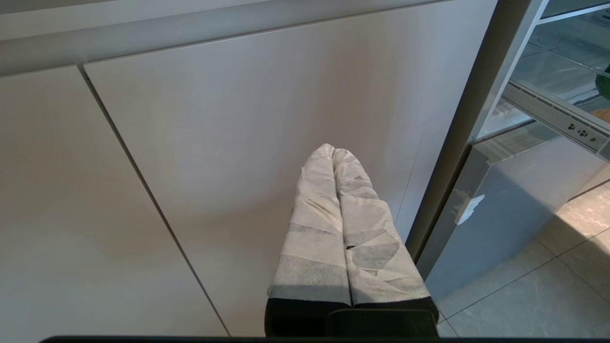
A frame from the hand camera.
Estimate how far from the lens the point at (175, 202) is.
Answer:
17.2 inches
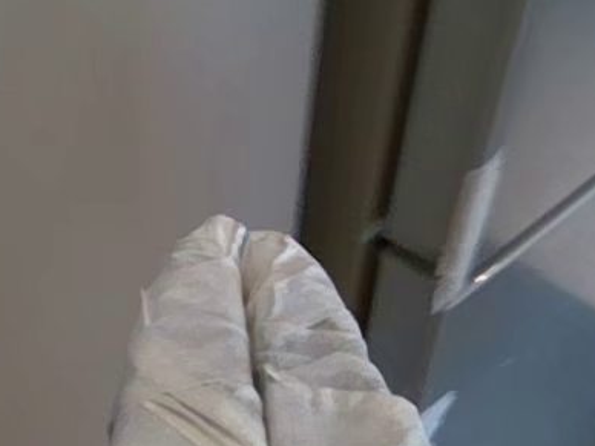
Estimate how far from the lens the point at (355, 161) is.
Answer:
23.2 inches
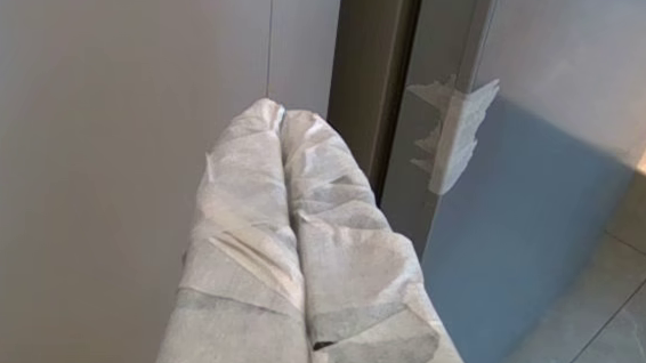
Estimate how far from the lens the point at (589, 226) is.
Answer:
43.0 inches
